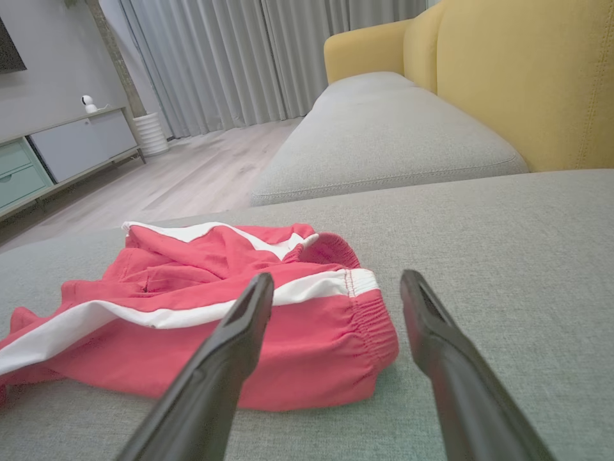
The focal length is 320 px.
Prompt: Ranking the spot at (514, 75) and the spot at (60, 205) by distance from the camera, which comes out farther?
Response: The spot at (60, 205), by depth.

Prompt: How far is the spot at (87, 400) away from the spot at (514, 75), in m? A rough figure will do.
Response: Roughly 0.8 metres in a straight line.

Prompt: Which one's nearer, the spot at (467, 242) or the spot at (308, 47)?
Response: The spot at (467, 242) is closer to the camera.

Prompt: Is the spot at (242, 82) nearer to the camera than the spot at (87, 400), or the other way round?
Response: Looks like the spot at (87, 400).

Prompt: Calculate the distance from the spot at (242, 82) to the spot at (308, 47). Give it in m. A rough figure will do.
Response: They're about 0.8 metres apart.

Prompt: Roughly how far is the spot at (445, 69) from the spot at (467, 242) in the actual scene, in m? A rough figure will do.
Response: Straight line: 1.2 metres.

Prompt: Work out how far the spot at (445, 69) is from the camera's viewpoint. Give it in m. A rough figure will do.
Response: The camera is 1.2 metres from the spot at (445, 69).

